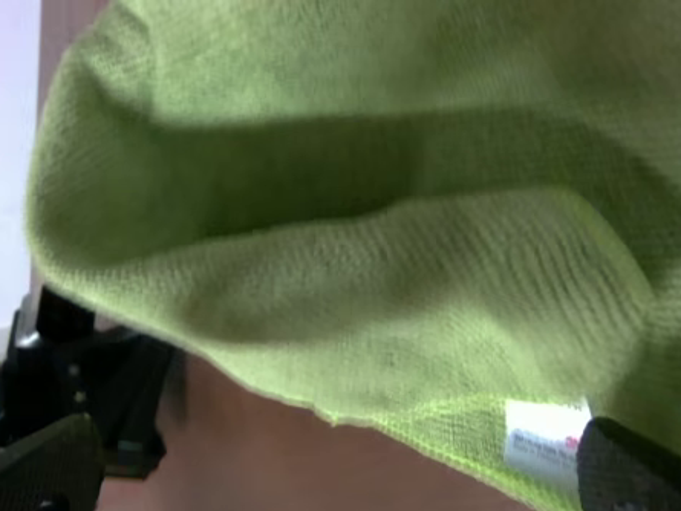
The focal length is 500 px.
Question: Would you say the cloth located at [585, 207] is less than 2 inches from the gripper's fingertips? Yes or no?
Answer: No

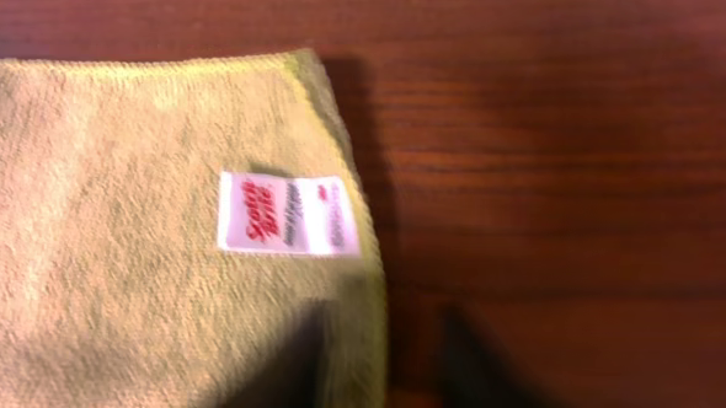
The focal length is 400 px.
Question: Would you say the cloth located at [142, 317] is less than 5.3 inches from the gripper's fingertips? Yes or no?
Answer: Yes

